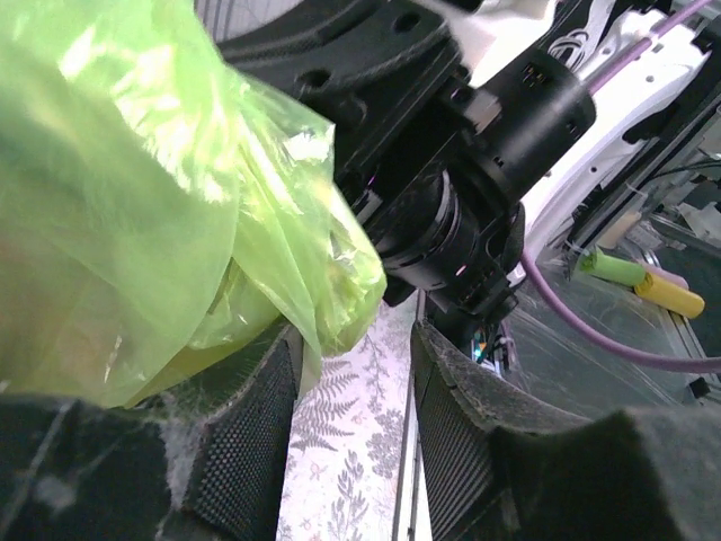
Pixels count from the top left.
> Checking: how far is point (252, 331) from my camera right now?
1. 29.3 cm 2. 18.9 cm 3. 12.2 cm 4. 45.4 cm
3.
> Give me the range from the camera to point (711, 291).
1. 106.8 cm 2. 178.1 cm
1.
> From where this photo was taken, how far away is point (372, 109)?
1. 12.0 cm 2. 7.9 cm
1.
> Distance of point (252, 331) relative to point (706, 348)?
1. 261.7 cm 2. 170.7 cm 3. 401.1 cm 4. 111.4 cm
4.
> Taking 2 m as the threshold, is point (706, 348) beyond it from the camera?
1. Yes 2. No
2.
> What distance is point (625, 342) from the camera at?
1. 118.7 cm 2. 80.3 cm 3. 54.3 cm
2.
